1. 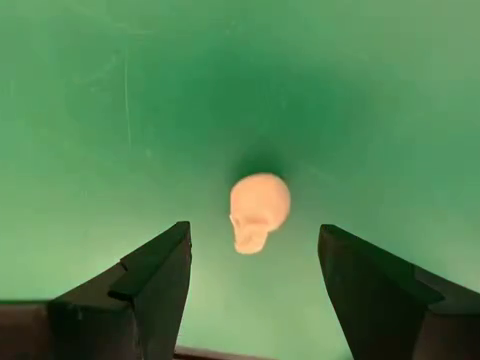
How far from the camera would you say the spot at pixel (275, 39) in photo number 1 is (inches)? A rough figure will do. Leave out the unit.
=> 4
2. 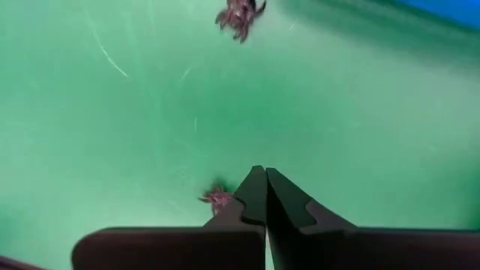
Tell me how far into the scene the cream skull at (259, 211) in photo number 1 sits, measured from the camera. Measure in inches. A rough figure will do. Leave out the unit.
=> 5
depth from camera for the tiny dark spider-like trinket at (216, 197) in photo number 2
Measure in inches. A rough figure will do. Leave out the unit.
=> 7
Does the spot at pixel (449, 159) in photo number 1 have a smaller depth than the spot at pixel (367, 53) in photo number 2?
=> Yep.
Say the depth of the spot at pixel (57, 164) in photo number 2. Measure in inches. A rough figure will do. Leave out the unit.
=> 7
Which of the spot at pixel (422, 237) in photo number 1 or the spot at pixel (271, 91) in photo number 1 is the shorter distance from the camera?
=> spot at pixel (271, 91) in photo number 1
